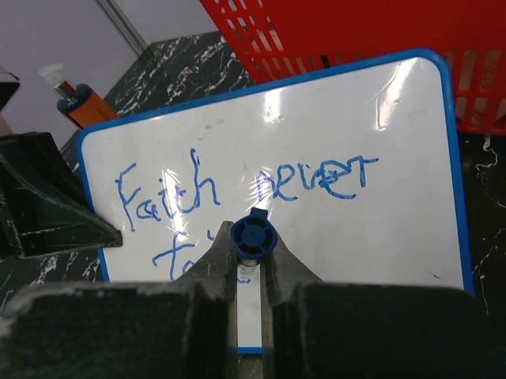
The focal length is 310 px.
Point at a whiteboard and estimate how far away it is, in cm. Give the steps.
Location: (171, 171)
Opposite edges: (94, 209), (459, 169)
Apparent size = √((459 - 94)² + (209 - 169)²) = 367 px
True size ≈ 29.4 cm
Distance = focal length × true size / apparent size = 310 × 29.4 / 367 = 24.8 cm
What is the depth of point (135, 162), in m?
0.27
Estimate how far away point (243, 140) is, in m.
0.24
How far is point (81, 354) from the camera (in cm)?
3.5
